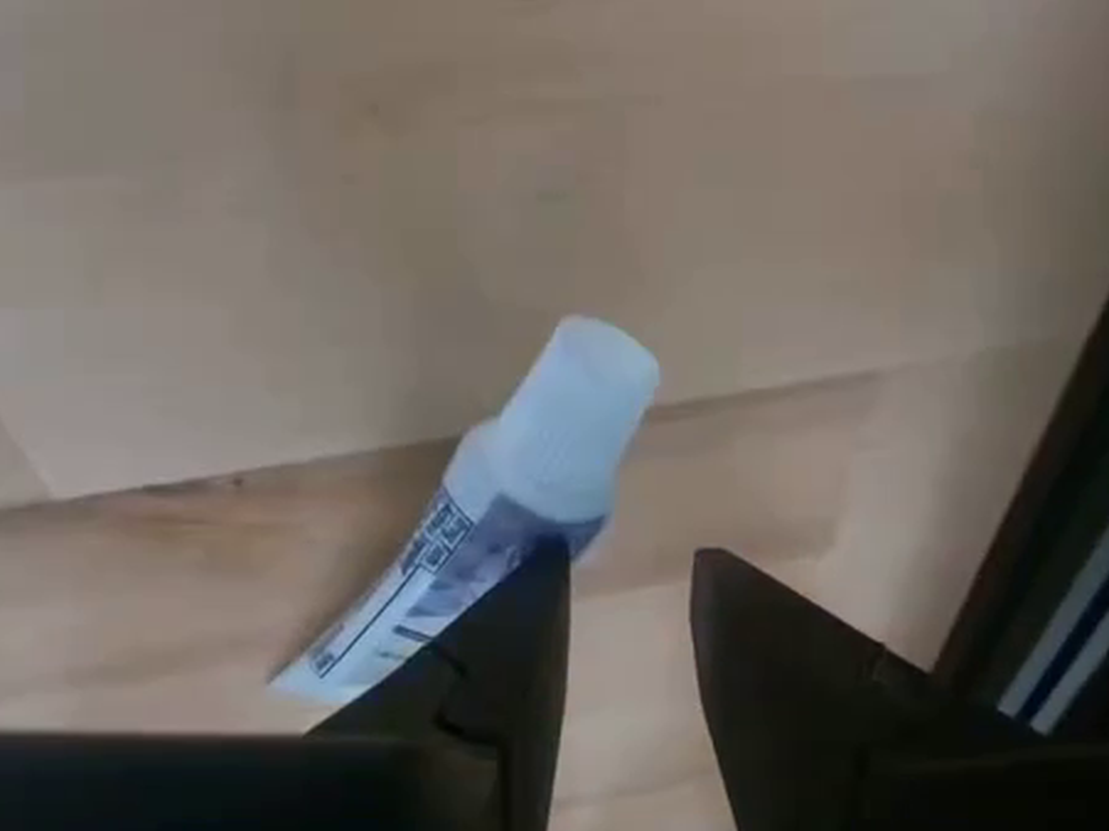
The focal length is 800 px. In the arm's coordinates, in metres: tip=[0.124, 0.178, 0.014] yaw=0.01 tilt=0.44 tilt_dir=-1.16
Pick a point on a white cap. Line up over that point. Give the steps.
White cap: at (581, 399)
Spot straight below the gripper: (599, 426)
Offset right in the image ≈ -0.006 m
Offset up in the image ≈ 0.016 m
Image right, in the arm's axes = (cos(yaw), sin(yaw)) = (cos(0.01), sin(0.01)) = (1.000, 0.010)
Image up, in the arm's axes = (-sin(yaw), cos(yaw)) = (-0.010, 1.000)
Move = offset right × image right + offset up × image up = -0.006 × (1.000, 0.010) + 0.016 × (-0.010, 1.000) = (-0.006, 0.016) m
Target = tip + move = (0.124, 0.178) + (-0.006, 0.016) = (0.118, 0.194) m
Distance to move = √((-0.006)² + 0.016²) = 0.017 m
Lined up already (within 0.02 m)? 0.017 < 0.02, so yes
